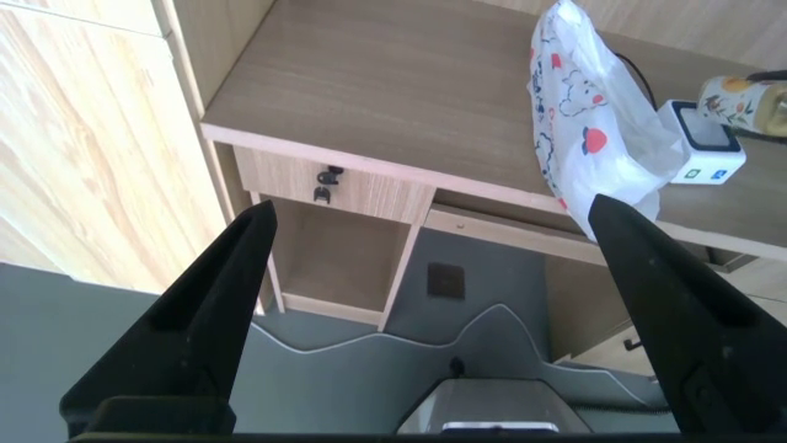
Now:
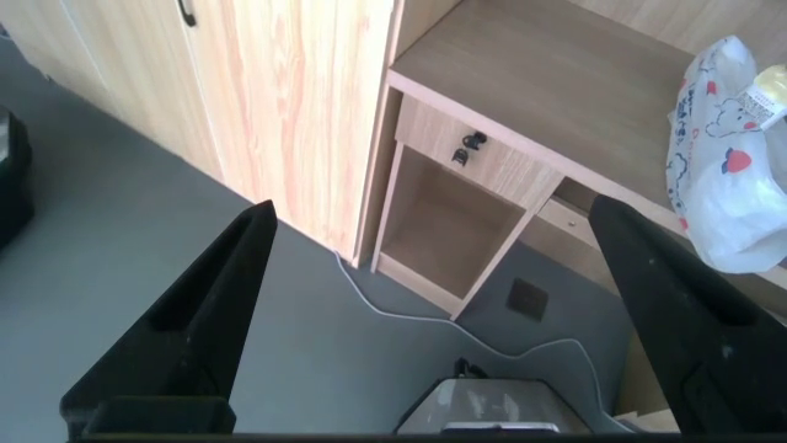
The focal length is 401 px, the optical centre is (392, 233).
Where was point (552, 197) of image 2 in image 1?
[432, 207]
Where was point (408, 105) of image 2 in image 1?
[243, 155]
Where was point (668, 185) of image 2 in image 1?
[541, 166]
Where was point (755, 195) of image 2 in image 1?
[617, 172]
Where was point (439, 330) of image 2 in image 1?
[372, 346]
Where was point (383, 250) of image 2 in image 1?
[284, 290]
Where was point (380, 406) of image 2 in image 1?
out of view
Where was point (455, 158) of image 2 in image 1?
[317, 196]
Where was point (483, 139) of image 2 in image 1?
[340, 171]
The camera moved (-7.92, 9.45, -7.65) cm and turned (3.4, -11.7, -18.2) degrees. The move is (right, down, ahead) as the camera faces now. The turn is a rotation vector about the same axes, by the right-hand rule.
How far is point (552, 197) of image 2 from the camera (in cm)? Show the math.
In image 1: (432, 207)
Lens distortion: small
With the camera's turn undone = (432, 207) rotated by (-3.4, 11.7, 18.2) degrees = (519, 258)
Shift in y = 258 - 197 = 61 px
Pixels from centre = 258 - 233 = 25 px
Depth = (focal length · move down - pixels from centre · move ahead) / shift = (401 · 9.45 - 25 · (-7.65)) / 61 = (3789.45 - (-191.25)) / 61 = 3980.7 / 61 = 65.3 cm
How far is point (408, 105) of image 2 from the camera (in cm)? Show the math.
In image 1: (243, 155)
Lens distortion: small
With the camera's turn undone = (243, 155) rotated by (-3.4, 11.7, 18.2) degrees = (356, 155)
Shift in x = 356 - 408 = -52 px
Pixels from centre = 356 - 392 = -36 px
Depth = (focal length · move right - pixels from centre · move ahead) / shift = (401 · (-7.92) - (-36) · (-7.65)) / (-52) = (-3175.92 - 275.4) / (-52) = -3451.32 / (-52) = 66.4 cm
